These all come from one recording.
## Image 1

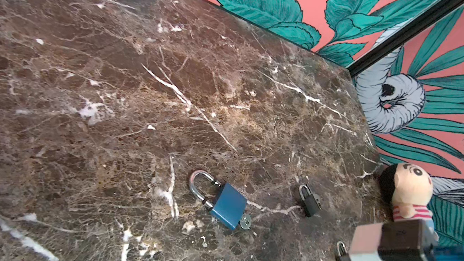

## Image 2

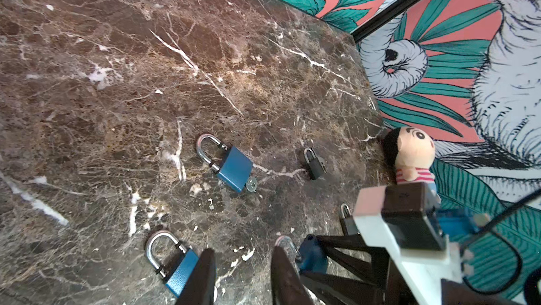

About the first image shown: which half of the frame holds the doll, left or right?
Right.
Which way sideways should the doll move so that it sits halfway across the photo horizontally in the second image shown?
Left.
